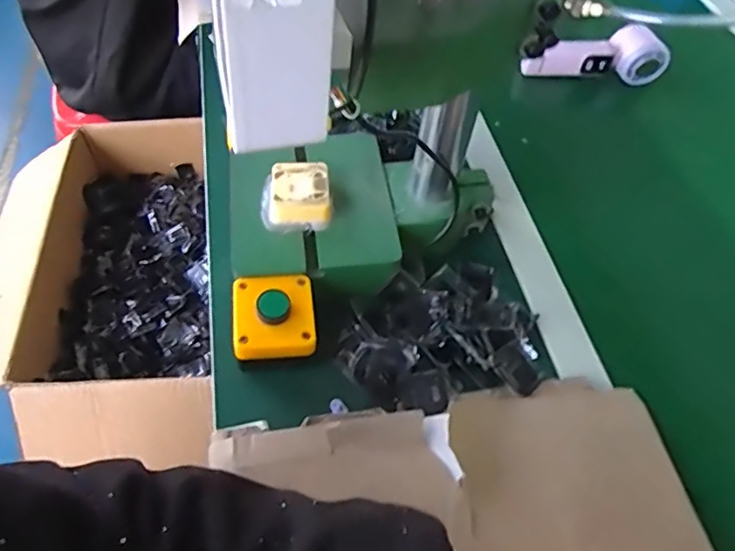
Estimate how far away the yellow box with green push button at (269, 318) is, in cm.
49.3
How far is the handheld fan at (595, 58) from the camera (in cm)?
71.4
